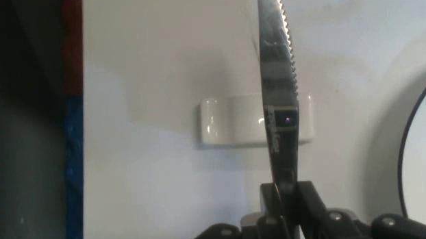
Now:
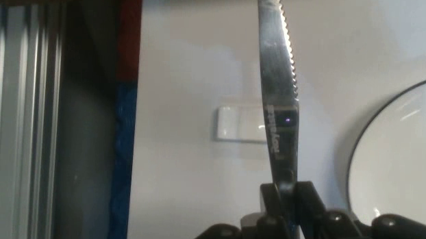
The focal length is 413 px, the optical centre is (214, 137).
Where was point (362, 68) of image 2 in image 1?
[393, 33]
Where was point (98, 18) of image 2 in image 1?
[34, 17]
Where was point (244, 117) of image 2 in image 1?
[238, 113]
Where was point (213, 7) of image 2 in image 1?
out of view
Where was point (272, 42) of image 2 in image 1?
moved
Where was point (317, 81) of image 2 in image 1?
[334, 56]
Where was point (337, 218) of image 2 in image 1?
on the gripper
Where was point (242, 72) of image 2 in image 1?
[228, 52]
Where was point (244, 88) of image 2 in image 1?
[233, 74]
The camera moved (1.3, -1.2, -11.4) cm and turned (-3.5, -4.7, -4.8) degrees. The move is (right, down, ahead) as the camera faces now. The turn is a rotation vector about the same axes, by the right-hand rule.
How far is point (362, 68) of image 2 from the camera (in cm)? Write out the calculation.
Same point in image 1: (393, 33)
Lens distortion: small
With the camera's turn undone = (393, 33) rotated by (3.5, 4.7, 4.8) degrees = (448, 19)
Parallax in x = 448 - 362 = 86 px
Pixels from centre = 448 - 214 = 234 px
Depth = (focal length * move right - pixels from centre * move ahead) / parallax = (413 * 1.3 - 234 * (-11.4)) / 86 = (536.9 - (-2667.6)) / 86 = 3204.5 / 86 = 37.3 cm
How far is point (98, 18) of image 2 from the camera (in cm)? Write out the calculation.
Same point in image 1: (34, 17)
Lens distortion: small
With the camera's turn undone = (34, 17) rotated by (3.5, 4.7, 4.8) degrees = (81, -20)
Parallax in y = -20 - 18 = -38 px
Pixels from centre = -20 - 137 = -157 px
Depth = (focal length * move down - pixels from centre * move ahead) / parallax = (413 * (-1.2) - (-157) * (-11.4)) / (-38) = (-495.6 - 1789.8) / (-38) = -2285.4 / (-38) = 60.1 cm
